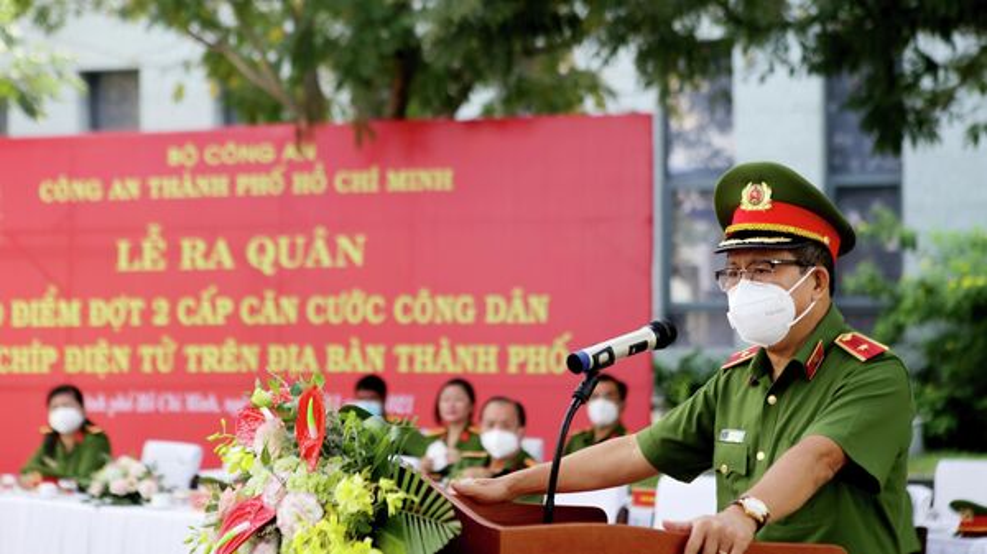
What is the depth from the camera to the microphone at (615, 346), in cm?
445.7
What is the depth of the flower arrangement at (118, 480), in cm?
1152.5
